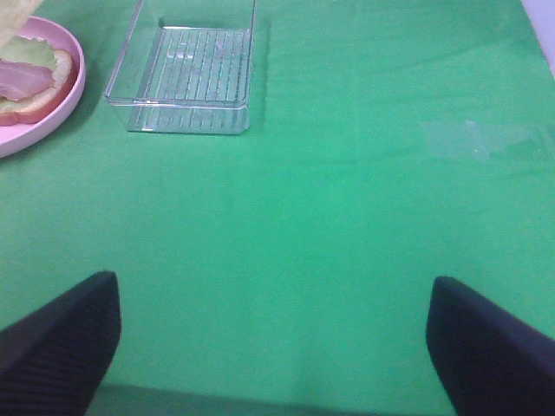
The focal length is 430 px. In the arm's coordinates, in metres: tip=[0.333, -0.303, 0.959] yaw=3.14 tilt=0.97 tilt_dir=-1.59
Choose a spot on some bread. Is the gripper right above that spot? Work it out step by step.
Bread: pixel (29, 110)
Going straight down, the gripper lands at: (261, 415)
Offset right in the picture ≈ -0.224 m
Offset up in the picture ≈ 0.261 m
Picture right, in the arm's axes = (cos(yaw), sin(yaw)) = (cos(3.14), sin(3.14)) = (-1.000, 0.002)
Picture up, in the arm's axes = (-sin(yaw), cos(yaw)) = (-0.002, -1.000)
Move = offset right · picture right + offset up · picture up = -0.224 · (-1.000, 0.002) + 0.261 · (-0.002, -1.000) = (0.223, -0.261) m
New position = tip + move = (0.333, -0.303) + (0.223, -0.261) = (0.556, -0.564) m
Length of the move = √(0.223² + (-0.261)²) = 0.343 m
Lined up (within 0.02 m)? 0.343 ≥ 0.02, so no
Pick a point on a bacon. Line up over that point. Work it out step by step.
Bacon: pixel (23, 80)
Going straight down, the gripper lands at: (261, 415)
Offset right in the picture ≈ -0.237 m
Offset up in the picture ≈ 0.295 m
Picture right, in the arm's axes = (cos(yaw), sin(yaw)) = (cos(3.14), sin(3.14)) = (-1.000, 0.002)
Picture up, in the arm's axes = (-sin(yaw), cos(yaw)) = (-0.002, -1.000)
Move = offset right · picture right + offset up · picture up = -0.237 · (-1.000, 0.002) + 0.295 · (-0.002, -1.000) = (0.236, -0.295) m
New position = tip + move = (0.333, -0.303) + (0.236, -0.295) = (0.569, -0.598) m
Length of the move = √(0.236² + (-0.295)²) = 0.378 m
Already lined up (within 0.02 m)? 0.378 ≥ 0.02, so no
